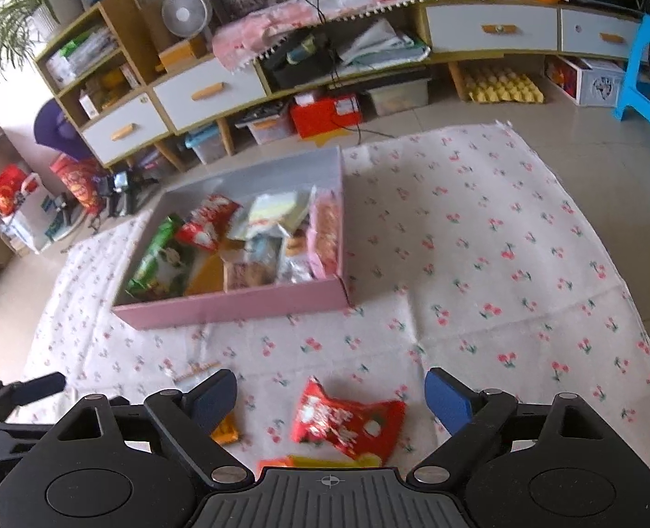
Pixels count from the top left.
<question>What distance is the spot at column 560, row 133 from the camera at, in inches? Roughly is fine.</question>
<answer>34 in</answer>
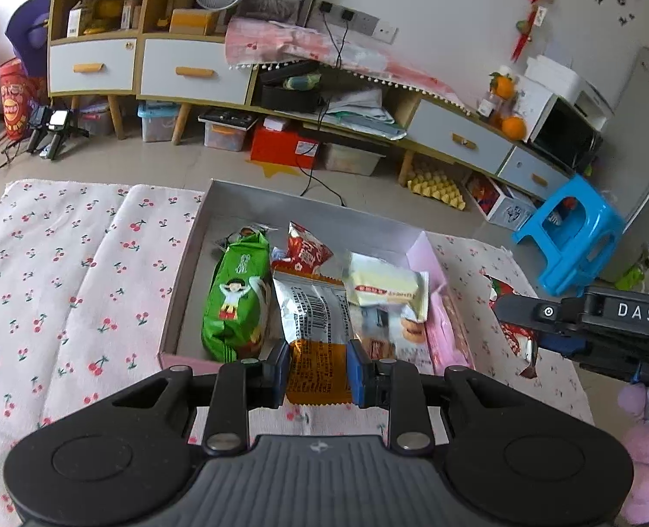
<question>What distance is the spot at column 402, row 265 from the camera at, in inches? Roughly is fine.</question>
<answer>15 in</answer>
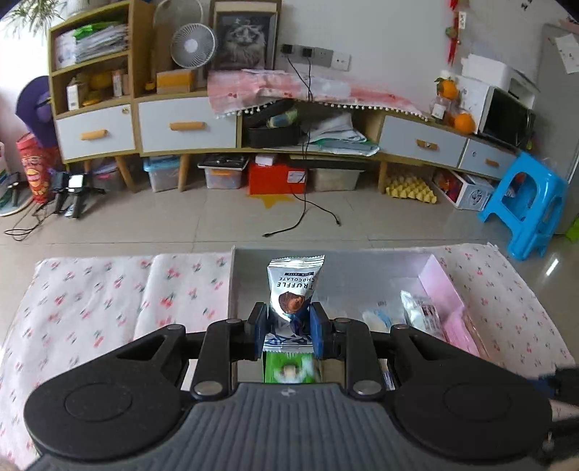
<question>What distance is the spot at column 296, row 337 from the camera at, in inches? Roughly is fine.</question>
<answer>6 in</answer>
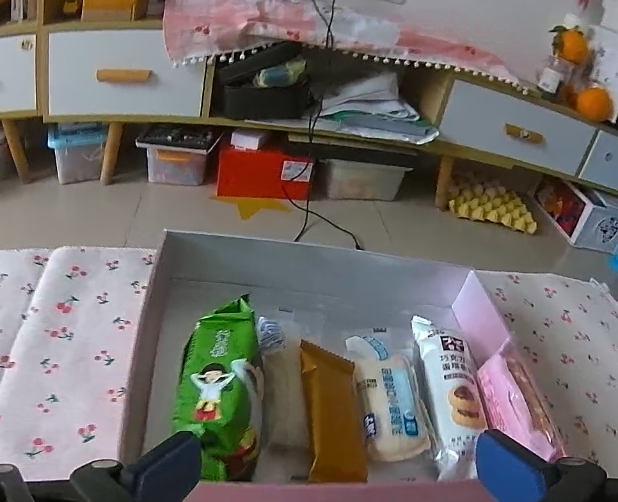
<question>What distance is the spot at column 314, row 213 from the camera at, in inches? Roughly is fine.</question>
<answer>45 in</answer>
